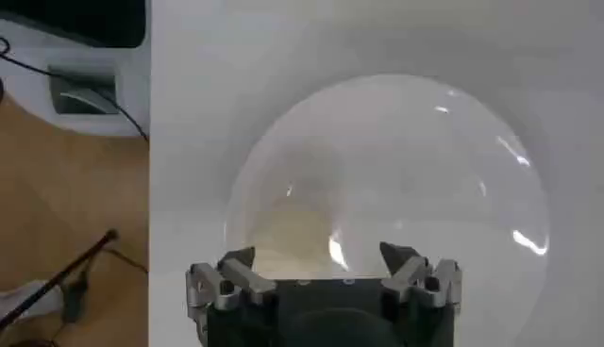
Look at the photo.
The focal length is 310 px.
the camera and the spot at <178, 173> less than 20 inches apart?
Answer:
yes
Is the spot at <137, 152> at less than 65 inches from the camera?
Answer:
yes
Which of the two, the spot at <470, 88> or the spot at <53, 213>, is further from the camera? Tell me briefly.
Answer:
The spot at <53, 213> is farther.
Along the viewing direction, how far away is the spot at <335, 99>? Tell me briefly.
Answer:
It's 11.1 inches away.
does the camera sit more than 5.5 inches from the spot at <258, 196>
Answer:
yes
